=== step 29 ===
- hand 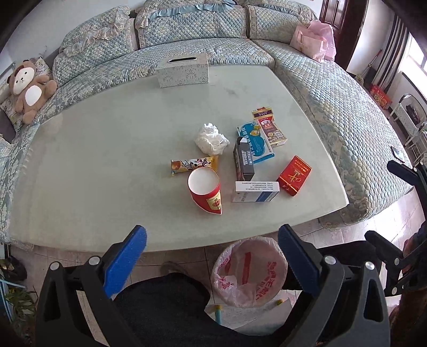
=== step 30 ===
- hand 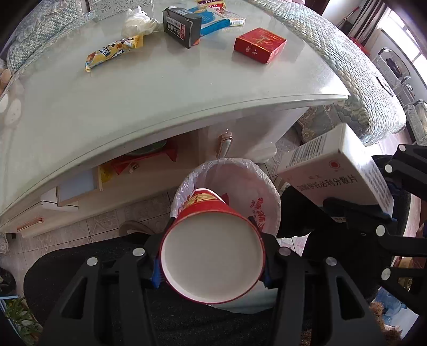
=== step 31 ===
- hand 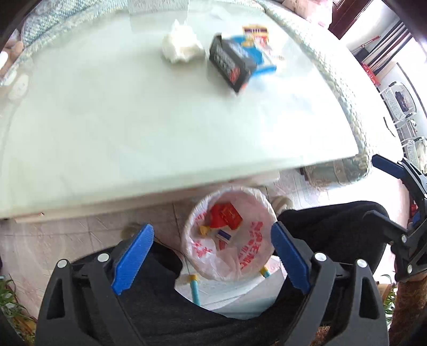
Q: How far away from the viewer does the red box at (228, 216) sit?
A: Roughly 56.7 cm.
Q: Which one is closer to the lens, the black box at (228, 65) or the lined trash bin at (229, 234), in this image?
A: The black box.
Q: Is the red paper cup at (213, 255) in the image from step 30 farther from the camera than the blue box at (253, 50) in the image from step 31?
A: Nope.
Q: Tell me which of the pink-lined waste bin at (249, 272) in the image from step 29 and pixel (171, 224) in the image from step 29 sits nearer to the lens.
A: Pixel (171, 224) in the image from step 29.
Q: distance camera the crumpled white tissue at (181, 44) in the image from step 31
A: Roughly 19.2 cm.
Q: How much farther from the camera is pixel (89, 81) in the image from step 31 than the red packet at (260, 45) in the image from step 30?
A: 2.5 cm.
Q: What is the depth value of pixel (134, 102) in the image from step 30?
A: Roughly 15.7 cm.
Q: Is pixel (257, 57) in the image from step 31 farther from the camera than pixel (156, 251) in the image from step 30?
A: Yep.
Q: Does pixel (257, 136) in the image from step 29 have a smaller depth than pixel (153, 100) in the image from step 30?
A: Nope.
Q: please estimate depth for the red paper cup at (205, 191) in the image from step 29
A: Roughly 26.0 cm.
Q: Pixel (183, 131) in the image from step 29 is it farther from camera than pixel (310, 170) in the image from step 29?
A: Yep.
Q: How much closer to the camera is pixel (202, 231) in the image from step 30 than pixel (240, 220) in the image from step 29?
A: 25.0 cm.
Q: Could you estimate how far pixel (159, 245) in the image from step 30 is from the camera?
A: Roughly 8.3 cm.
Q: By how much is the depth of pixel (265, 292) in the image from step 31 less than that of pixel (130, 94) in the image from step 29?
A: 16.6 cm.
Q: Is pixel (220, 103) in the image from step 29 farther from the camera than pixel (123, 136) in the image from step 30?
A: Yep.
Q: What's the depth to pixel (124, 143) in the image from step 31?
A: Roughly 18.1 cm.
